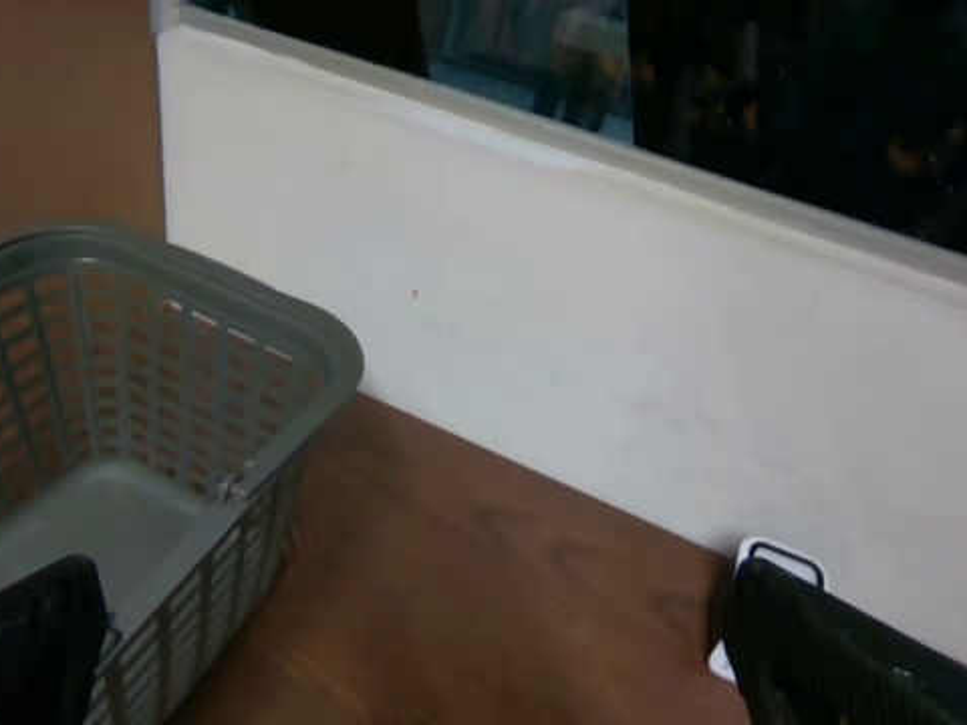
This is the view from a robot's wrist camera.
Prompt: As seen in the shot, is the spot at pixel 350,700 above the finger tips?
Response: No.

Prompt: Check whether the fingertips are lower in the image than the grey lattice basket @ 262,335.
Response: Yes.

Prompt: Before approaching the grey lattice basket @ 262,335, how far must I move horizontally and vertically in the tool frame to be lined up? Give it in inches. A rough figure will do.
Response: Left by 4 in, then down by 5 in.

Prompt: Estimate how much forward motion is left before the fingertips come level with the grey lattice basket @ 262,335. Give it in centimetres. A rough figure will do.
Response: 38 cm.

